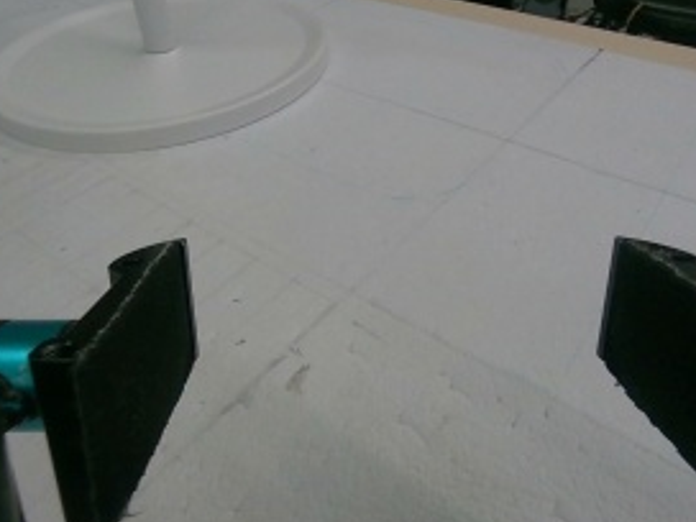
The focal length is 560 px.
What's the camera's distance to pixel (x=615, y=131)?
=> 272 mm
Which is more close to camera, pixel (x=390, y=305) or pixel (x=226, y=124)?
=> pixel (x=390, y=305)
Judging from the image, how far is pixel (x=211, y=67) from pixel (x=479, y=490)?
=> 268 mm
